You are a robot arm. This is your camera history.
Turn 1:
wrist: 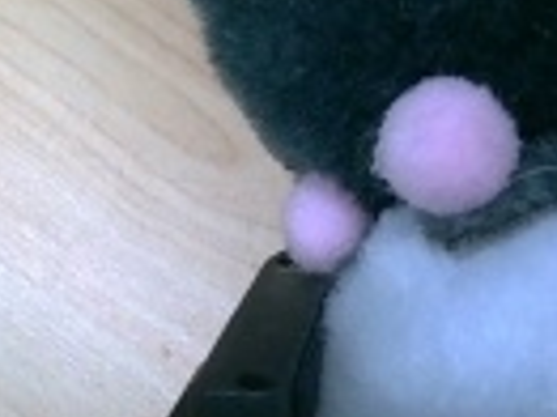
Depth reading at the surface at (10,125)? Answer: 8.0 inches
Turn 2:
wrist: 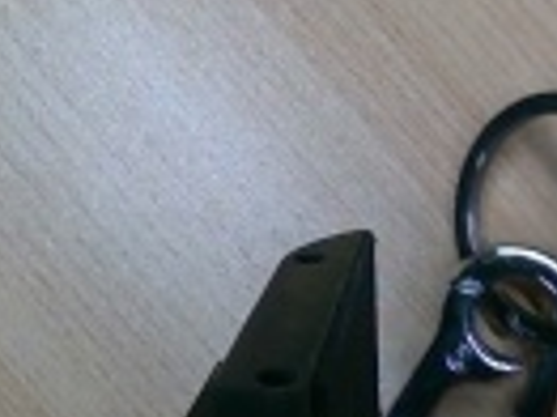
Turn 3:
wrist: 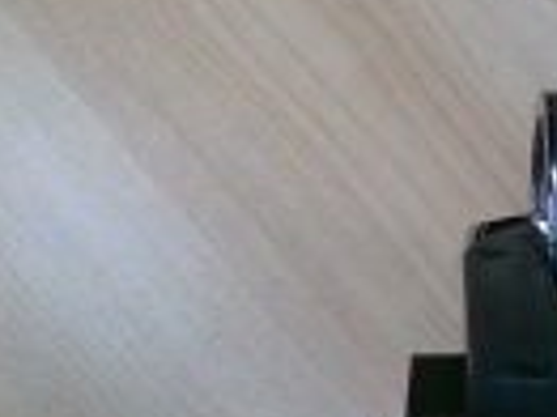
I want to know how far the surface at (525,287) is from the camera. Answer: 3.7 inches
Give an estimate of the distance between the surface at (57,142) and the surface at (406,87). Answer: 3.1 inches
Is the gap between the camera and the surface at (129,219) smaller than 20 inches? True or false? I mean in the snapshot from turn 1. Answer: true
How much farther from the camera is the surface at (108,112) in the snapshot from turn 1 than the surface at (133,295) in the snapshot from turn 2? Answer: 2.6 inches
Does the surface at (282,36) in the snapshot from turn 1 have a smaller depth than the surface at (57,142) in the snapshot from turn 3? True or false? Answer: true
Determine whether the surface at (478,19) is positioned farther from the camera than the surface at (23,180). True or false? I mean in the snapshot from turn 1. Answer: false
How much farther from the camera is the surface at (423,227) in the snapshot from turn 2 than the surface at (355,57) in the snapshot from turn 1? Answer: 1.6 inches
